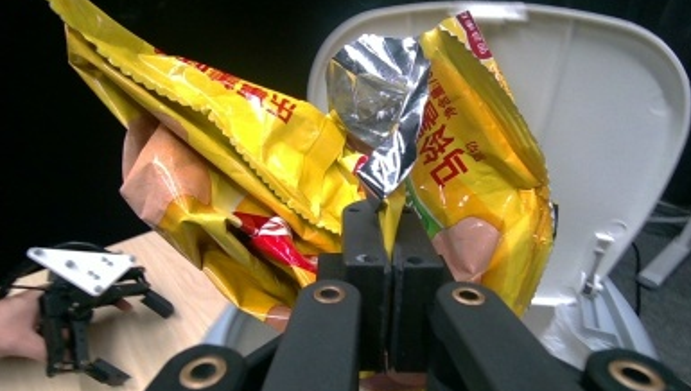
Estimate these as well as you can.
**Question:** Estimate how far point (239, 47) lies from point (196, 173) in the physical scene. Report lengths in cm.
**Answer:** 121.9

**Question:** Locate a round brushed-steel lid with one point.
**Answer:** can't see any round brushed-steel lid

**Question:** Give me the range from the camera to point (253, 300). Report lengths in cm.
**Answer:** 12.8

